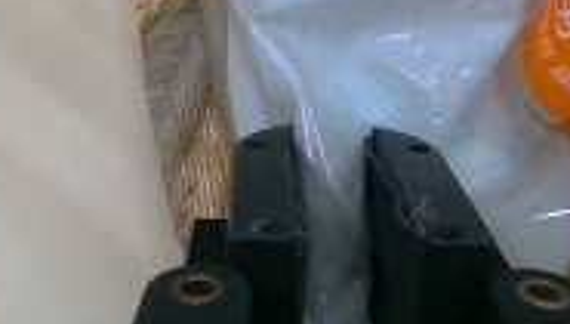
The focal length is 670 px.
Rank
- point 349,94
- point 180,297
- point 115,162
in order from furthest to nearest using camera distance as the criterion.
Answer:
point 115,162 > point 349,94 > point 180,297

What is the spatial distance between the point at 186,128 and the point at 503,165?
6.0cm

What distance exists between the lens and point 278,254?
0.074 metres

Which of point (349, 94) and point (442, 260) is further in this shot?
point (349, 94)

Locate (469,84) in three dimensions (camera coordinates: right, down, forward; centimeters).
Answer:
(3.5, -1.5, 12.6)

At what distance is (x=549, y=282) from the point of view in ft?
0.232

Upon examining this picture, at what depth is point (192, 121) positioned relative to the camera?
5.00 inches

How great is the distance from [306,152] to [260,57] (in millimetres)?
22

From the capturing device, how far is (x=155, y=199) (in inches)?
5.32

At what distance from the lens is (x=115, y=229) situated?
0.443 ft

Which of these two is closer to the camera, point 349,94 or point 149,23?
point 349,94

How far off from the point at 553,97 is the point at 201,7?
7.4cm

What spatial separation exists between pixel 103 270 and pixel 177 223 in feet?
0.059

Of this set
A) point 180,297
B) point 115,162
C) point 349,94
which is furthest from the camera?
point 115,162

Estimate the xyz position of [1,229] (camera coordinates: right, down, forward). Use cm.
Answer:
(-5.7, 1.3, 13.2)

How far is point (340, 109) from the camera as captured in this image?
0.374 feet

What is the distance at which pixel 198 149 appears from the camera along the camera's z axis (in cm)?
12.4

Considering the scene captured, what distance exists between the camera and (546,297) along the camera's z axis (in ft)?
0.230

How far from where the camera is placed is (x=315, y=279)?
3.82 inches

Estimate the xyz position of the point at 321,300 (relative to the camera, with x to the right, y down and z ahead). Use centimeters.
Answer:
(0.5, 2.0, 9.7)

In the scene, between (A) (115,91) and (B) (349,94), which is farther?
(A) (115,91)

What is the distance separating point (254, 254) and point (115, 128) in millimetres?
78
